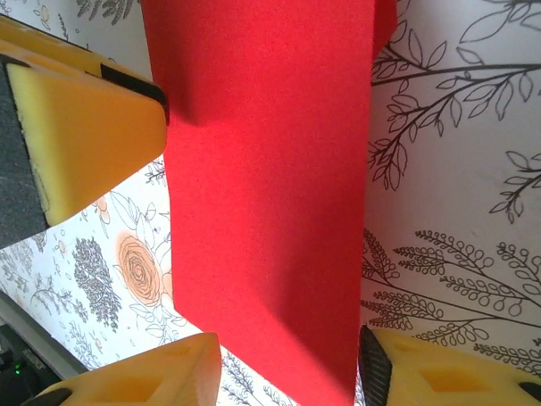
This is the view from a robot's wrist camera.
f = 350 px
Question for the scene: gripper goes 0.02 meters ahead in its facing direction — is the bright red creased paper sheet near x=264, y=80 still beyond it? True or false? True
